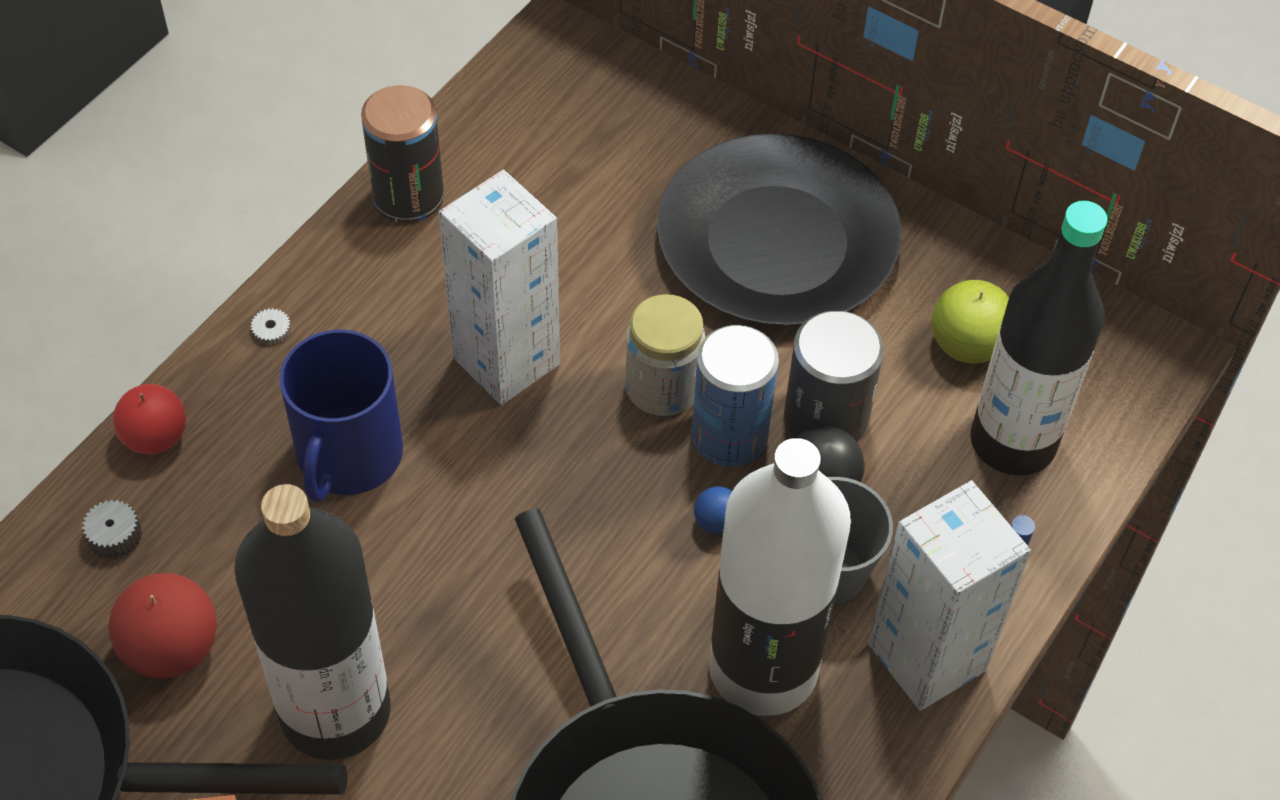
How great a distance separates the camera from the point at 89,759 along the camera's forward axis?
152.8cm

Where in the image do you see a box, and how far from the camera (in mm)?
(502, 285), 1590 mm

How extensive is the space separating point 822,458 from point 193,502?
0.53m

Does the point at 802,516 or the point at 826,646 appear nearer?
the point at 802,516

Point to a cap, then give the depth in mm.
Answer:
(1023, 527), 1639 mm

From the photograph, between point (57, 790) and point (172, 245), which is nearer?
point (57, 790)

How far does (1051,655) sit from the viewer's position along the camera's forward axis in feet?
7.67

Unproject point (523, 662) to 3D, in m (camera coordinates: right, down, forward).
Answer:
(-0.093, 0.210, 1.586)

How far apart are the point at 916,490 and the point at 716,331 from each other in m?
0.23

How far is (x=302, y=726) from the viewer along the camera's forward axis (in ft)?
4.89

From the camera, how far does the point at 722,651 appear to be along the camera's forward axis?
1519 millimetres

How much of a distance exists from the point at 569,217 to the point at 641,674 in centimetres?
47.2

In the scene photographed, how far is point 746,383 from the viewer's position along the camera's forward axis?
5.229 feet

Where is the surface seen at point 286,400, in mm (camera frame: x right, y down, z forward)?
(-283, 0, 1587)

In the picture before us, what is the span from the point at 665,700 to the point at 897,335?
0.43 metres

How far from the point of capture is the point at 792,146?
1.87m

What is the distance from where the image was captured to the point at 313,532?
132.3 centimetres

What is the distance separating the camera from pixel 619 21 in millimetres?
1971

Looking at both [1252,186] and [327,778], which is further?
[1252,186]
